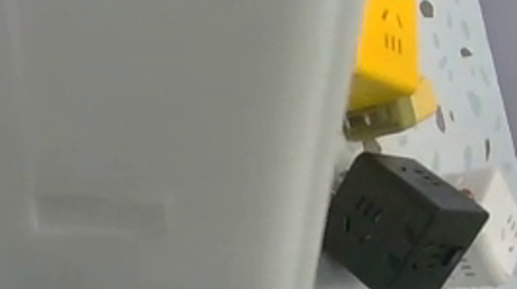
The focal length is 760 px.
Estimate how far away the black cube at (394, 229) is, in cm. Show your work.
Real span: about 7.3 cm
Edges: (360, 281), (432, 173)
Apparent span = sqrt((432 - 360)^2 + (281 - 173)^2) = 130 px
Depth = focal length * real span / apparent span = 760 * 7.3 / 130 = 42.7 cm
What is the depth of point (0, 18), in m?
0.05
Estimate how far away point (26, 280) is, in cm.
6.2
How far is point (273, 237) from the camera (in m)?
0.06
